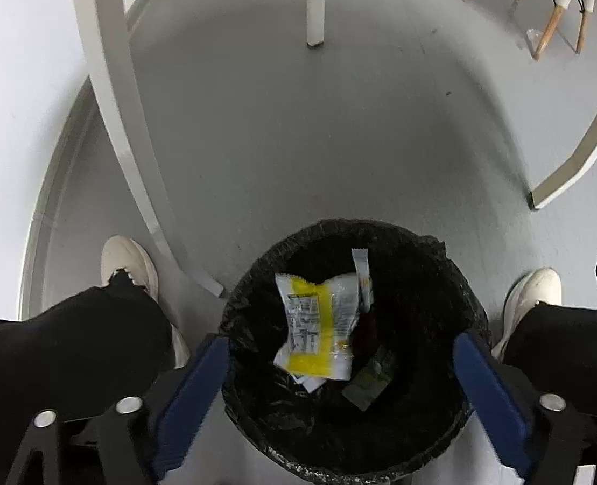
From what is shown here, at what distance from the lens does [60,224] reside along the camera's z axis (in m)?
0.645

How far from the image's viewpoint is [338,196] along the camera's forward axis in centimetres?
61.3

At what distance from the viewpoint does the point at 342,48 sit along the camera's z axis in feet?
2.493

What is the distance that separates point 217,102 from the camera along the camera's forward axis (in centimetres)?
71.7

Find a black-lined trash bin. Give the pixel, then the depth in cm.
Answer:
(257,438), 26.1 cm

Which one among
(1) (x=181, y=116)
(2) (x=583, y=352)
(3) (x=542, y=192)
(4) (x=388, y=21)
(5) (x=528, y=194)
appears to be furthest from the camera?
(4) (x=388, y=21)

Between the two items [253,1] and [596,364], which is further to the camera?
[253,1]

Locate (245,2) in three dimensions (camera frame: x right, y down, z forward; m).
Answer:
(-0.201, -0.790, 0.878)

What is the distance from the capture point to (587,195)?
0.587 meters

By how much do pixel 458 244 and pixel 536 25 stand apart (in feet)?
3.630

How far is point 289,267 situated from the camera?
0.337m

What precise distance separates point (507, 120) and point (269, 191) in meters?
0.608

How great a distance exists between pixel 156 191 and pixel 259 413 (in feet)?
0.767

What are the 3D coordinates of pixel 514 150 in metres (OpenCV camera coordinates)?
(0.498, -0.222, 0.634)

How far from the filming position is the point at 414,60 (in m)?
0.738

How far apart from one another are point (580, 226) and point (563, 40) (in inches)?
36.08

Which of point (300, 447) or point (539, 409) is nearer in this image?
point (539, 409)

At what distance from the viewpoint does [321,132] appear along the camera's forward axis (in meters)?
0.666
